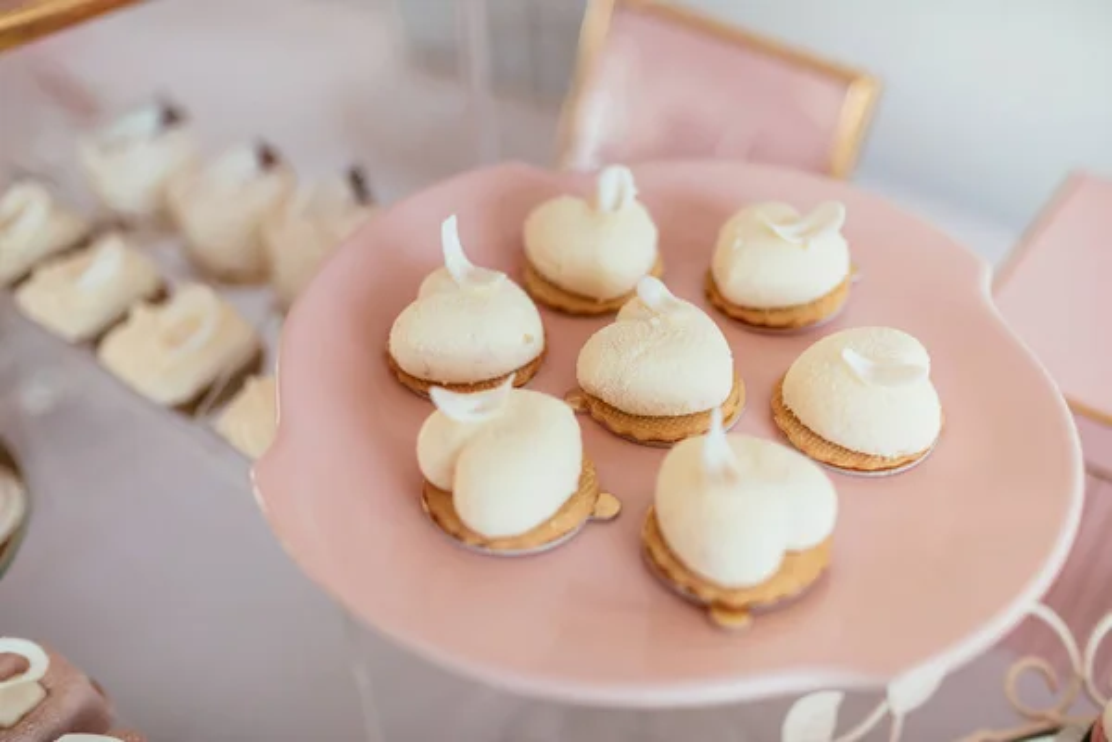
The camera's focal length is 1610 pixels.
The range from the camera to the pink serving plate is 558 millimetres.
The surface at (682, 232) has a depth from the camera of 711 millimetres.
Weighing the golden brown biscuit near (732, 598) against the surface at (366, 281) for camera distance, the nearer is the golden brown biscuit near (732, 598).
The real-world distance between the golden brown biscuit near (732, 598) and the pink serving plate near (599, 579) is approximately 47 millimetres.
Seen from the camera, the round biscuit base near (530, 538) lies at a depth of 566 millimetres.
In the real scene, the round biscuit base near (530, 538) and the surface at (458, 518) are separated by 27 millimetres, point to point.
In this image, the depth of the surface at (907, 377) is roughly 582 millimetres.
